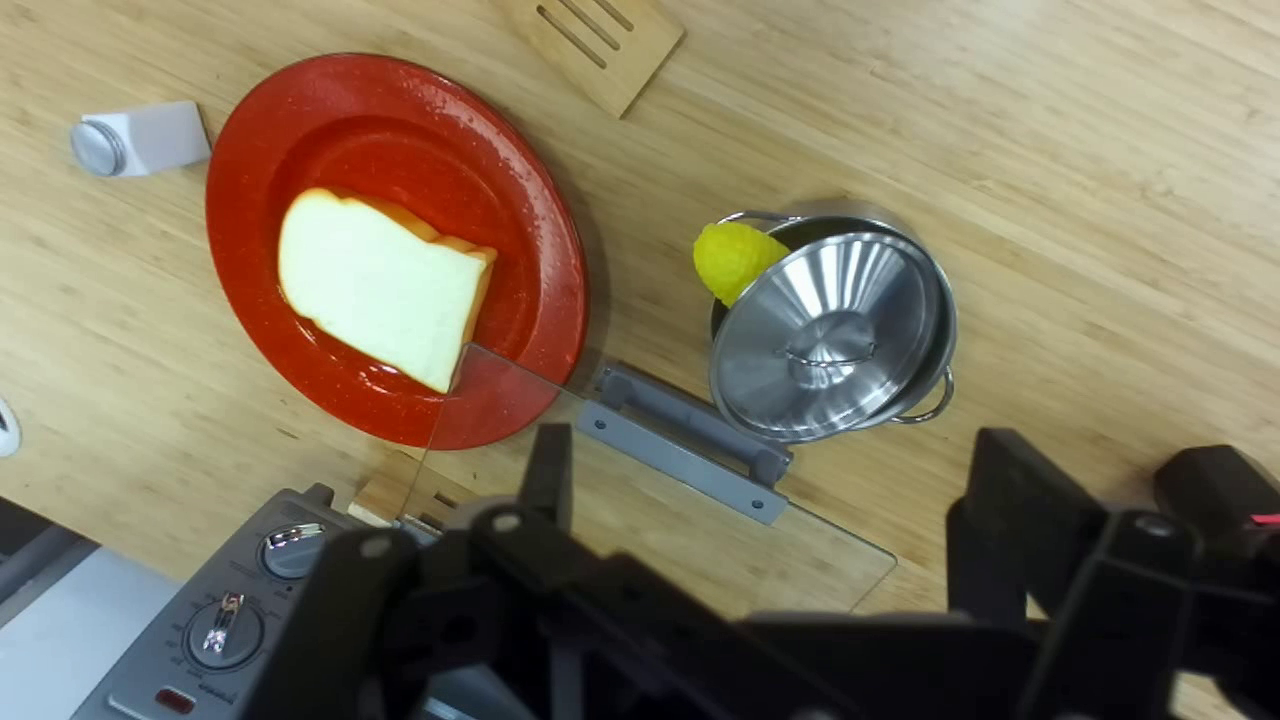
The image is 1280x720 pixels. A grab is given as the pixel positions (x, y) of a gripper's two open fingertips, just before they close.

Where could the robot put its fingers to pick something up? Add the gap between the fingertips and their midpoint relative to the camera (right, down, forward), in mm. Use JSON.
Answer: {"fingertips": [[87, 94], [198, 188]], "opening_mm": 79, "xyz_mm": [-301, -134, 446]}

